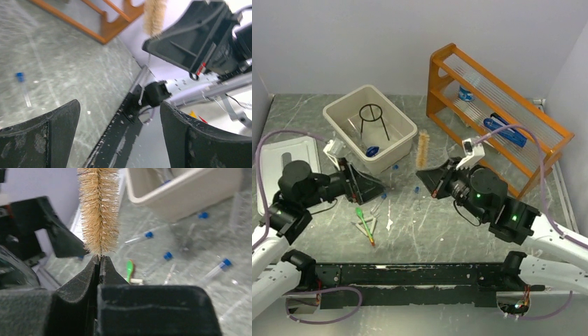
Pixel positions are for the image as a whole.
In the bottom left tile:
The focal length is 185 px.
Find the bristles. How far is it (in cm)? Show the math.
Pixel: (98, 195)
Edges: (79, 197), (118, 197)
Apparent size = 118 - 79 = 39 px
Actual size ~ 2.6 cm
Distance from the camera = focal length * actual size / apparent size = 185 * 2.6 / 39 = 12.3 cm
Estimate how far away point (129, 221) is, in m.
0.556
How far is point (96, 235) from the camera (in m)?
0.124
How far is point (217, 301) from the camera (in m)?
0.332
